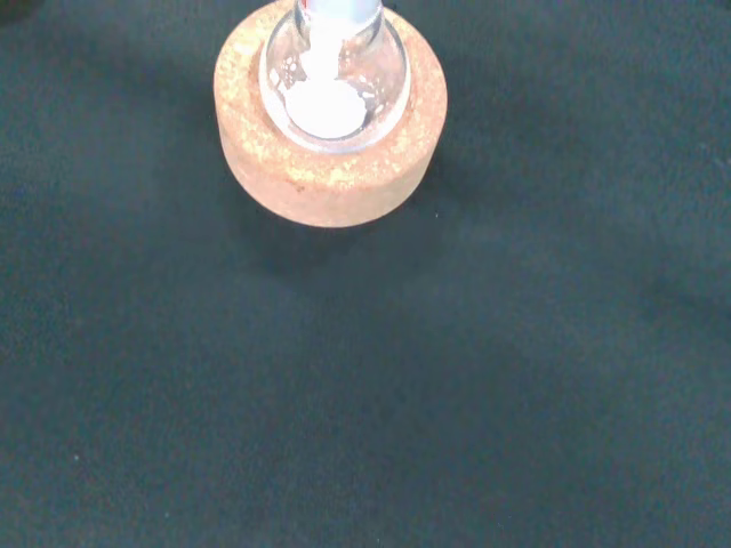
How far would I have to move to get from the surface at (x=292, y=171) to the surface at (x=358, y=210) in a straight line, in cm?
Somewhere around 2.9 centimetres.
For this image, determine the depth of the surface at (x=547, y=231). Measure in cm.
It's roughly 26.1 centimetres from the lens.
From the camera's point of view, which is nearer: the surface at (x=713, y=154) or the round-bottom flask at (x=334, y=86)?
The round-bottom flask at (x=334, y=86) is closer to the camera.
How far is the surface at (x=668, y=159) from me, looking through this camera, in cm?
Roughly 28.0 centimetres.
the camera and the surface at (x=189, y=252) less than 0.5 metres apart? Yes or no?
Yes
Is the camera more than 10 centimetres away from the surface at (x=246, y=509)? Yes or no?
Yes
